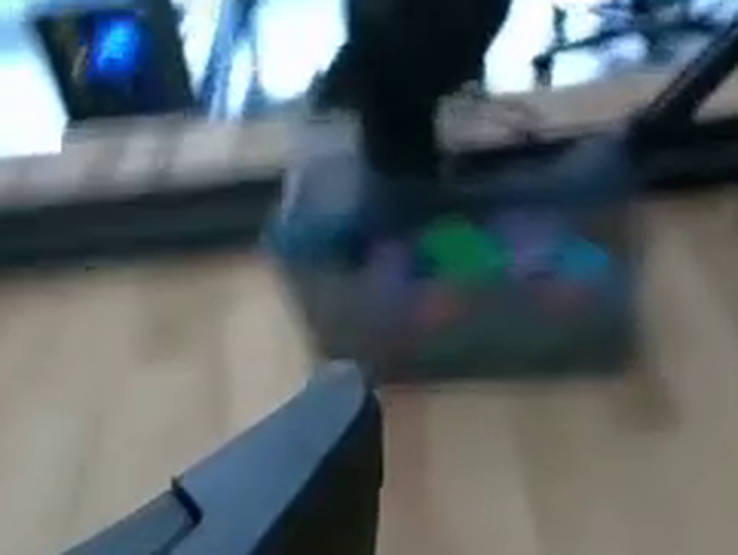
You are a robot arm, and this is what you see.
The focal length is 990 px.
Q: Please tell me the depth of point (x=310, y=188) as seen from the camera. Report lengths in inches.
A: 26.7 inches.
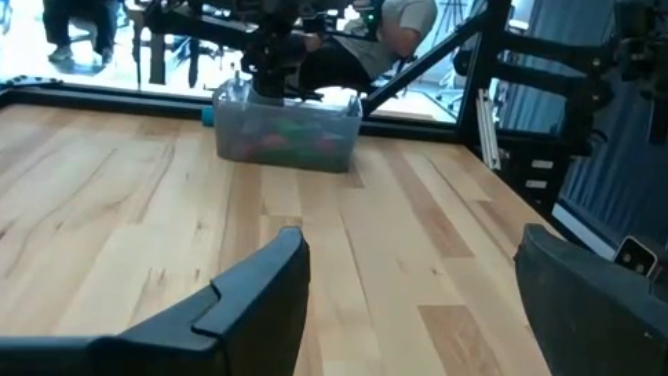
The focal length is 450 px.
Q: Please tell me the depth of point (x=605, y=215) as seen from the camera. Report lengths in inches.
A: 84.0 inches.
